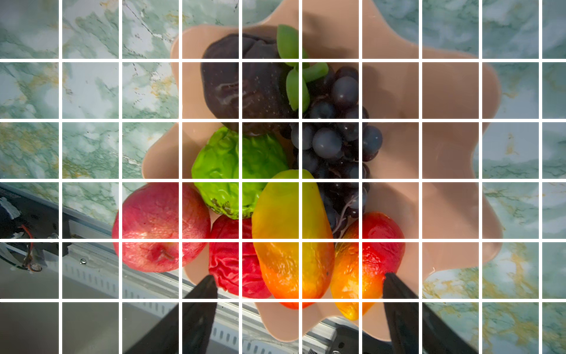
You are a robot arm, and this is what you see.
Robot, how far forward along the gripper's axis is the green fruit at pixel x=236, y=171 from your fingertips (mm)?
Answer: Around 54 mm forward.
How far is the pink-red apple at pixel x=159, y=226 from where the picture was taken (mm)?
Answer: Estimated at 126 mm.
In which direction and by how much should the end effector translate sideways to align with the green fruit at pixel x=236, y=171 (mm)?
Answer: Maybe 39 mm to the left.
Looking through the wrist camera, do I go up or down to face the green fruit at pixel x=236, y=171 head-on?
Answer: Head up to aim at the green fruit at pixel x=236, y=171.
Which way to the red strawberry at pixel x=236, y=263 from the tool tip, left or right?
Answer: Left, as far as I can tell.
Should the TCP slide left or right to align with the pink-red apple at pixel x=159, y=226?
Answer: Left, judging by the image.
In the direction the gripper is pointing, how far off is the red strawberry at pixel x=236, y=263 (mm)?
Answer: Around 37 mm forward.
